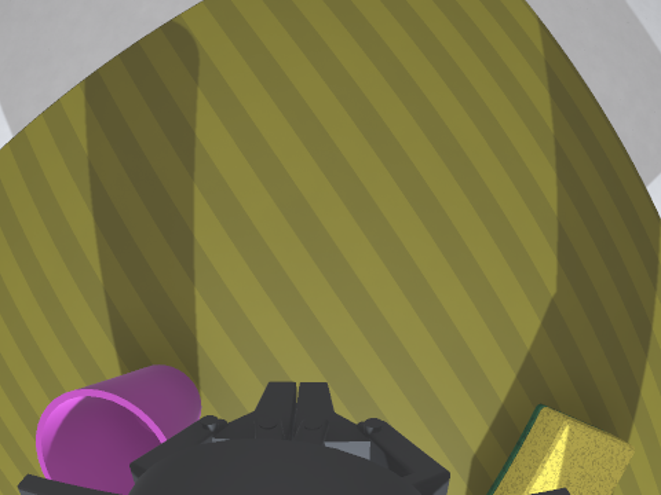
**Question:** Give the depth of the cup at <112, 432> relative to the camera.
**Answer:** Somewhere near 20.4 cm.

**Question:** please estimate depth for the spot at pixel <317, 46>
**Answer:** I'd say 25.0 cm.

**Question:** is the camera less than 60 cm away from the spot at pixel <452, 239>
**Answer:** yes

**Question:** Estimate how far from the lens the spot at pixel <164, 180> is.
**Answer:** 24.1 cm or so.

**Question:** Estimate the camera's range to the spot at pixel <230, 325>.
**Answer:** I'd say 24.1 cm.

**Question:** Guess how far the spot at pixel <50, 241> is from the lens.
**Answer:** That's 23.5 cm.

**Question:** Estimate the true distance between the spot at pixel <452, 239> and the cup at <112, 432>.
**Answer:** It's about 22.1 cm.

